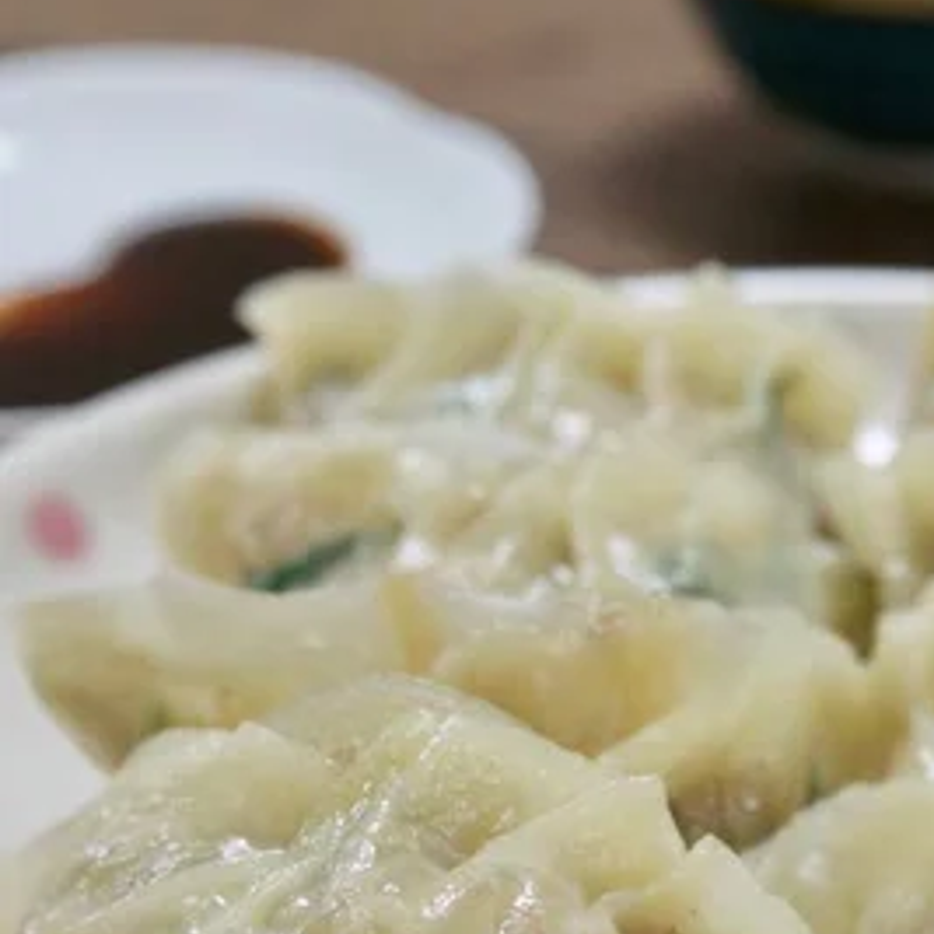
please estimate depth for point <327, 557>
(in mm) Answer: I'd estimate 376 mm.
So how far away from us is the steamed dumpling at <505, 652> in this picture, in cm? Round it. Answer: Around 35 cm.
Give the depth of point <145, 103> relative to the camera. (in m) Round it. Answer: The depth is 0.52 m.
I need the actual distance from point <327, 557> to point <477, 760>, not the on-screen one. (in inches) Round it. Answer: It comes to 2 in.
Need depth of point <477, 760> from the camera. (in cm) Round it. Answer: 33 cm or so.
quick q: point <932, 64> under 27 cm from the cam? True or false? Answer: False
